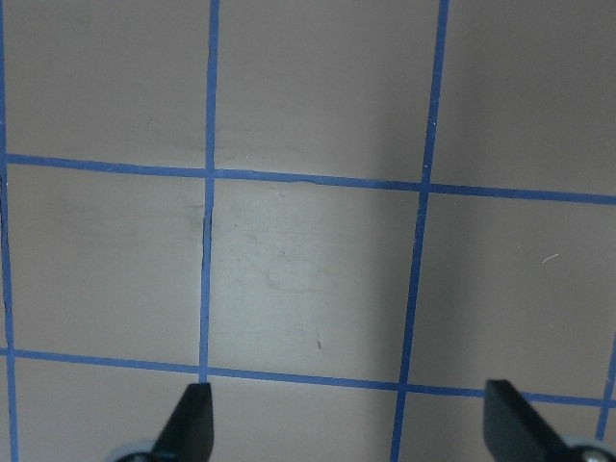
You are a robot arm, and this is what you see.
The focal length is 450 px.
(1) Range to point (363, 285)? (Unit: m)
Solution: Approximately 0.514 m
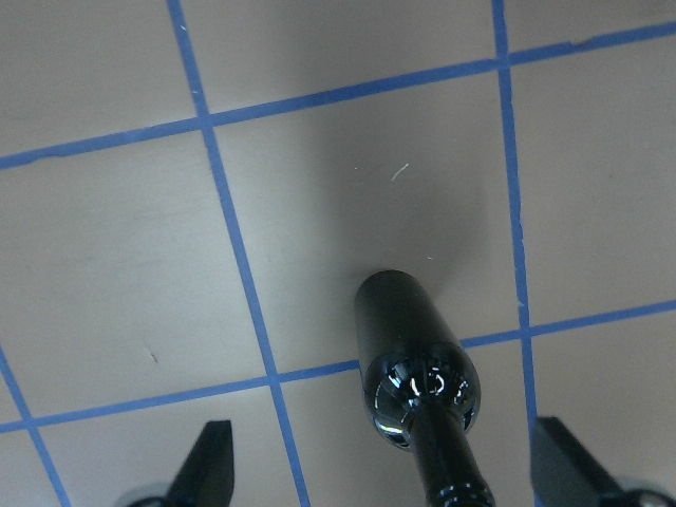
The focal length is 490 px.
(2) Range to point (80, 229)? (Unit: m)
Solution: Approximately 0.414 m
